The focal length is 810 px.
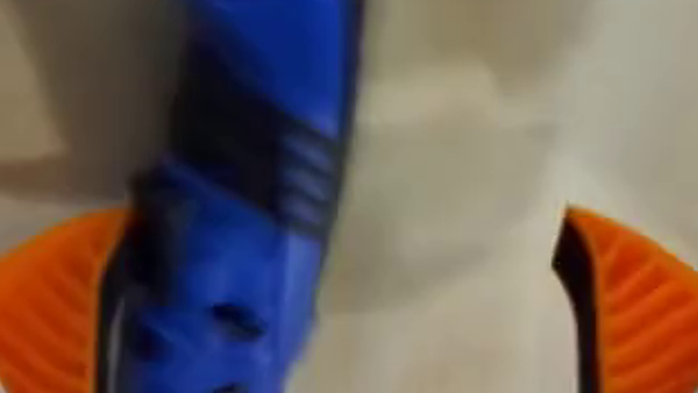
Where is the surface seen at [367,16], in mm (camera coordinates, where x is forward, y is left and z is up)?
(211, -5, 47)

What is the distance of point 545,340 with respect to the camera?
0.335 metres

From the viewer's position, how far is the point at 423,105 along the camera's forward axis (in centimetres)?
23.6

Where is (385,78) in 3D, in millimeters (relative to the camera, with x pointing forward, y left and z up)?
(226, -10, 33)

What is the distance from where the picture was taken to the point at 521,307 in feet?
1.033

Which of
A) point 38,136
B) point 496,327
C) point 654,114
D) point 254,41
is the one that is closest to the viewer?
point 254,41

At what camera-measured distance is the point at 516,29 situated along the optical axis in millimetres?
231

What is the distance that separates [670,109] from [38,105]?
0.199 meters

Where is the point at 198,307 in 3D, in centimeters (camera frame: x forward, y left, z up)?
(19.2, 3.6, -2.6)

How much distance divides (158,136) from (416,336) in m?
0.136

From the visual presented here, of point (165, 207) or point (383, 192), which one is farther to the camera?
point (383, 192)

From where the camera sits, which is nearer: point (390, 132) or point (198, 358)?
point (198, 358)

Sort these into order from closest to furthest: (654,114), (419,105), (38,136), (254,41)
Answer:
(254,41) → (38,136) → (419,105) → (654,114)

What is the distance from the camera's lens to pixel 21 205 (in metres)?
0.209

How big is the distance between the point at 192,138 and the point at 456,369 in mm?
178

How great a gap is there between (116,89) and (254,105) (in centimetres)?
4.0

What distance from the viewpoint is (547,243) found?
11.66 inches

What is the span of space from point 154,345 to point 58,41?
75 millimetres

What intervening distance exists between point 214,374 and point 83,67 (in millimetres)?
80

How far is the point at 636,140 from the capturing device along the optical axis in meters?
0.278

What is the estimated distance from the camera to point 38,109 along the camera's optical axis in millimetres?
195

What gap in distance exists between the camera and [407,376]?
1.036 ft
